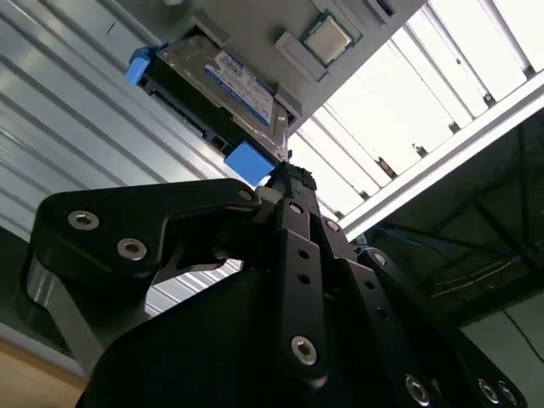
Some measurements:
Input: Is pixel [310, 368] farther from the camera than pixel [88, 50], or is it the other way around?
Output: pixel [88, 50]
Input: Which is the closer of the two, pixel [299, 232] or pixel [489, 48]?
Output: pixel [299, 232]
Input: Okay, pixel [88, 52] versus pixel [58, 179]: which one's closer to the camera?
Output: pixel [88, 52]
